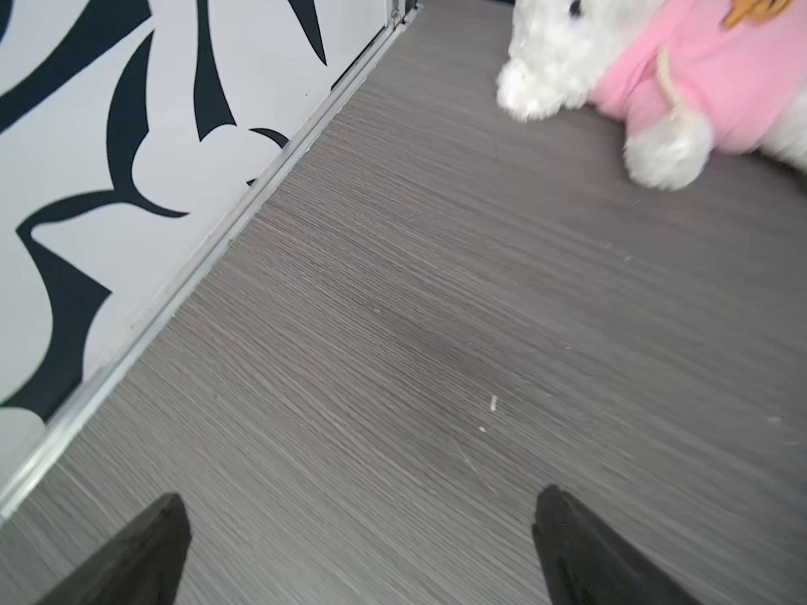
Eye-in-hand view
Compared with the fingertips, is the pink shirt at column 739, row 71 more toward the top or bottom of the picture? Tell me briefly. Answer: The pink shirt at column 739, row 71 is closer to the top edge than the fingertips.
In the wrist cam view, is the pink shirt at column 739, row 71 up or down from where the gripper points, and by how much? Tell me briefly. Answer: The pink shirt at column 739, row 71 is 10.7 cm up.
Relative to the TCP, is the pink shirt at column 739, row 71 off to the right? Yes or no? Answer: Yes.
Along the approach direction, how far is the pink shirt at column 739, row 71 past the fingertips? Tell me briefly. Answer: 22.8 cm or so.
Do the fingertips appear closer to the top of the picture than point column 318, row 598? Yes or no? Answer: Yes.
